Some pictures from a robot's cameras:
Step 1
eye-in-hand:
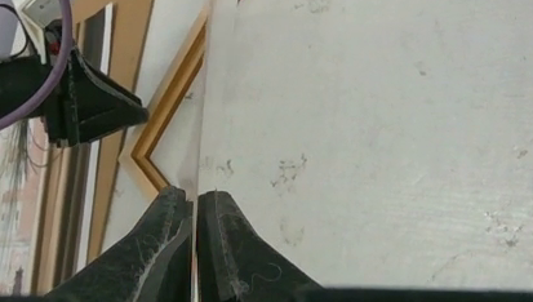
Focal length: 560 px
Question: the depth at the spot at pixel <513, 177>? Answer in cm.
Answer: 34.8 centimetres

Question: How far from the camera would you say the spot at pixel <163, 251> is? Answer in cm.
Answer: 9.6 centimetres

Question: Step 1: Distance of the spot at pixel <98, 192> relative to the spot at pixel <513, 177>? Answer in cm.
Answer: 42.5 centimetres

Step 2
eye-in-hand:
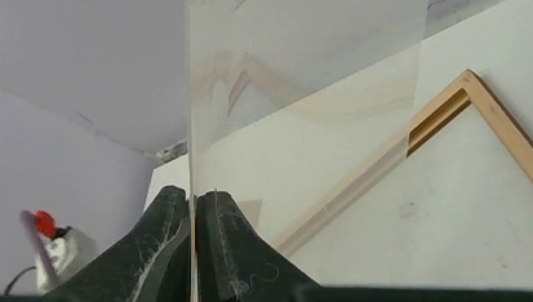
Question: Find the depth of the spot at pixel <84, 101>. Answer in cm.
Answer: 97.8 centimetres

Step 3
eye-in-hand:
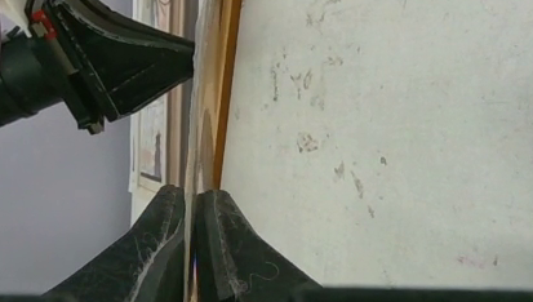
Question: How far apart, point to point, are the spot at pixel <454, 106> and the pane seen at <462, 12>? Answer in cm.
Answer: 3.2 centimetres

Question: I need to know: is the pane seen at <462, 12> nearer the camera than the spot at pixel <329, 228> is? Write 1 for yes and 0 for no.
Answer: 1

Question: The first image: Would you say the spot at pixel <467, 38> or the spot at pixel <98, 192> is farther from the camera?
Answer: the spot at pixel <98, 192>

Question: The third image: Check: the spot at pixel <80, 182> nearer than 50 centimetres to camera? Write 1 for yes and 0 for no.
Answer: 0

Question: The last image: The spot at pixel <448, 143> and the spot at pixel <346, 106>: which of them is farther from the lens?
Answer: the spot at pixel <346, 106>

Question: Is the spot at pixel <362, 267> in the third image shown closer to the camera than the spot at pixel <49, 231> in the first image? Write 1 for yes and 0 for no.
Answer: 1

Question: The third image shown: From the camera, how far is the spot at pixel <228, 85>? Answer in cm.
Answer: 39.8 centimetres

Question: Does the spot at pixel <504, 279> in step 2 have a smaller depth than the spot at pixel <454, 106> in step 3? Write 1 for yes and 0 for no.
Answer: 0

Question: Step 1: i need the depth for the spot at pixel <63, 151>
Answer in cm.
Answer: 67.6 centimetres

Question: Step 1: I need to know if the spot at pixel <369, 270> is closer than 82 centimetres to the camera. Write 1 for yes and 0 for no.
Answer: 1

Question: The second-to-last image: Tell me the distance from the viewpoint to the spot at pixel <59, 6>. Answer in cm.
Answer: 74.1 centimetres

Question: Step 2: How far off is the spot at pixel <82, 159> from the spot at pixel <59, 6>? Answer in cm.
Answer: 37.9 centimetres

